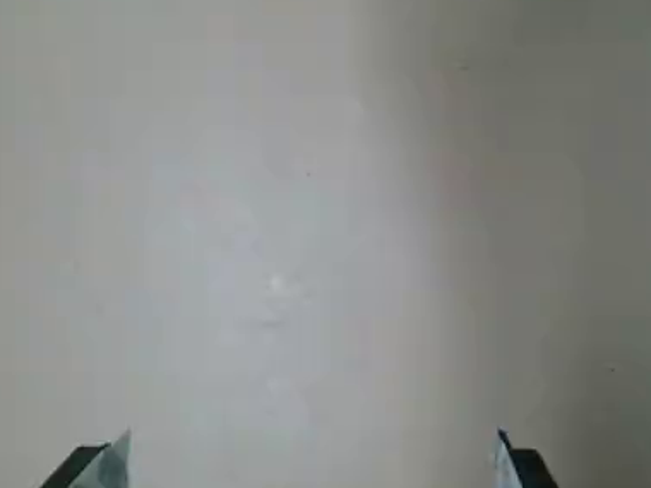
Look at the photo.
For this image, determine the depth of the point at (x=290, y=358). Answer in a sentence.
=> The z-distance from the camera to the point at (x=290, y=358) is 47.8cm.
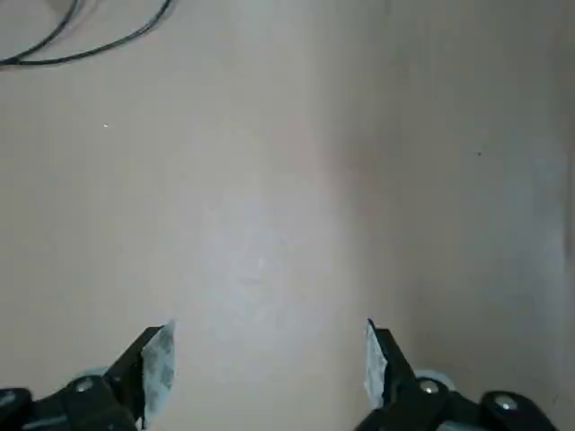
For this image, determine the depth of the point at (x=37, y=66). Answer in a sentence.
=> The z-distance from the camera to the point at (x=37, y=66) is 51.3cm.
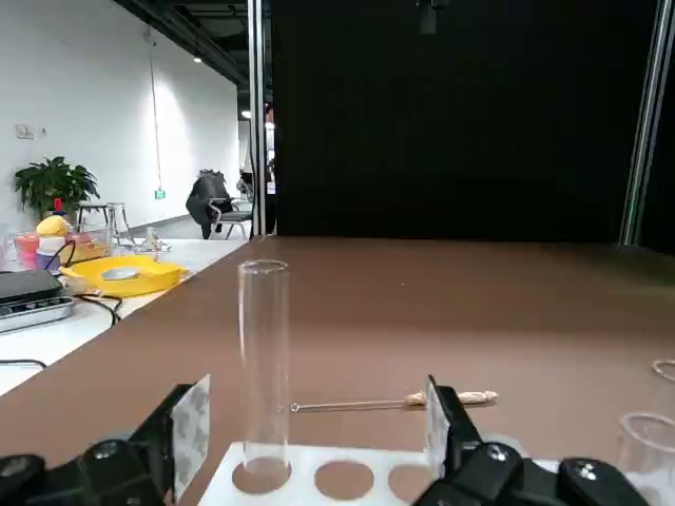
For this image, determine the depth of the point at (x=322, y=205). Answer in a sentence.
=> The z-distance from the camera to the point at (x=322, y=205) is 130.1cm.
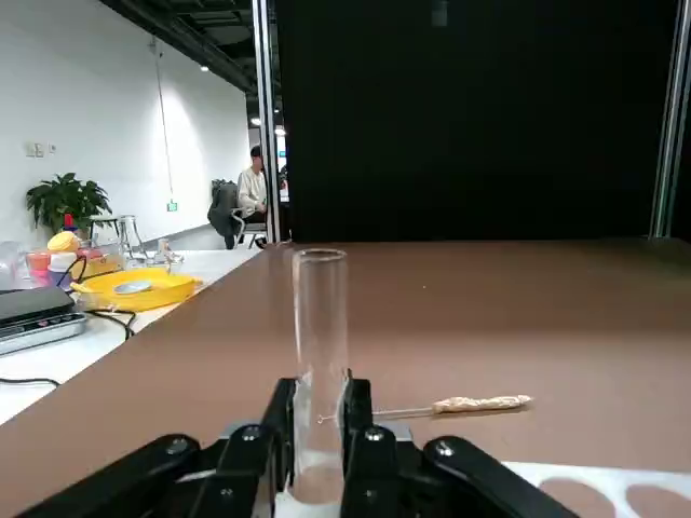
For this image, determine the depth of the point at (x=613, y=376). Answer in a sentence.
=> The z-distance from the camera to the point at (x=613, y=376) is 41.8cm.
